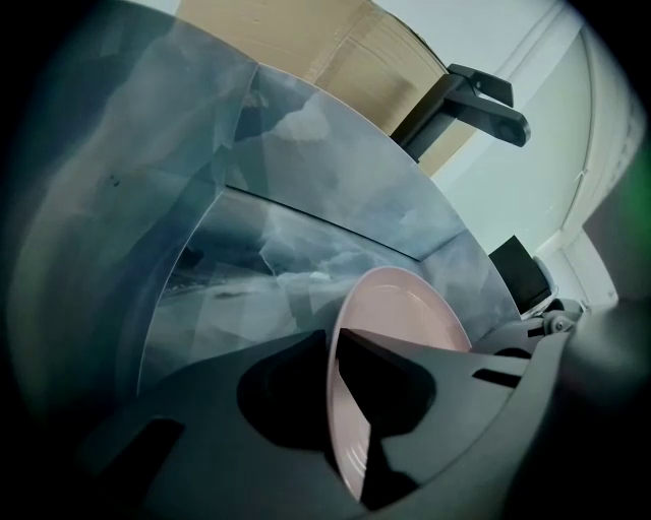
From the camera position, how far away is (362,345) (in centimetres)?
7.5

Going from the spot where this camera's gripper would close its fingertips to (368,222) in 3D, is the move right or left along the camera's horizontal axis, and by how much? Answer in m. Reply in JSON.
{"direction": "right", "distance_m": 0.052}

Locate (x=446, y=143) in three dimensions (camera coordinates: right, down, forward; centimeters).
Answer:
(25.0, -24.3, 23.1)

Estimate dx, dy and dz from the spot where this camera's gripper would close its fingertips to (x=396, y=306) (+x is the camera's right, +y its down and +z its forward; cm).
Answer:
(6.8, 0.1, 4.9)

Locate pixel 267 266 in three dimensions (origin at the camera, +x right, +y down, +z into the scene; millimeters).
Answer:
(-51, 7, 123)

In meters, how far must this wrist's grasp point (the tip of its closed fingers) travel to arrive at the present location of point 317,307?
0.026

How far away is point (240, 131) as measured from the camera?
4.16 inches

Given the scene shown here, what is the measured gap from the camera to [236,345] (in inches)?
3.04

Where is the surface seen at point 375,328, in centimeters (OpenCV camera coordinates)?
(4.6, 6.8, 13.7)

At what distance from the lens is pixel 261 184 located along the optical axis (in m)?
0.155

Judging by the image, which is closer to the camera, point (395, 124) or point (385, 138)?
point (385, 138)

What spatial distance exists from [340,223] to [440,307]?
188 millimetres

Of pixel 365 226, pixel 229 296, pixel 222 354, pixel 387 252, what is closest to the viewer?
pixel 222 354

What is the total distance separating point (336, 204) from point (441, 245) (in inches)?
10.26

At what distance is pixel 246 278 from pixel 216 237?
4.7 cm

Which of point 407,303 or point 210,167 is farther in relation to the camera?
point 407,303

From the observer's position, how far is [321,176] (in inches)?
6.14

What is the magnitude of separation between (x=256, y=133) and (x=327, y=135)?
65 mm

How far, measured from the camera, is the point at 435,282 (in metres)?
0.289

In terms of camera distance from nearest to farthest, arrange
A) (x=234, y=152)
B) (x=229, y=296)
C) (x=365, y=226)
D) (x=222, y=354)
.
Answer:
(x=222, y=354) → (x=229, y=296) → (x=234, y=152) → (x=365, y=226)

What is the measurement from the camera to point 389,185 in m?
0.171

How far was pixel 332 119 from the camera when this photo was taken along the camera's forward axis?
110 mm

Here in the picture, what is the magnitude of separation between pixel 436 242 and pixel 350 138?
0.878 feet

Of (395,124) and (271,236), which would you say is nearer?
(271,236)

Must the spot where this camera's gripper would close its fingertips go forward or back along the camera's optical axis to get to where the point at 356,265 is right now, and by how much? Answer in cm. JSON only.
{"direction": "forward", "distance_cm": 8.4}

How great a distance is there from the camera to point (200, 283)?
8.5cm

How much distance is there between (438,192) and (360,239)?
0.136 m
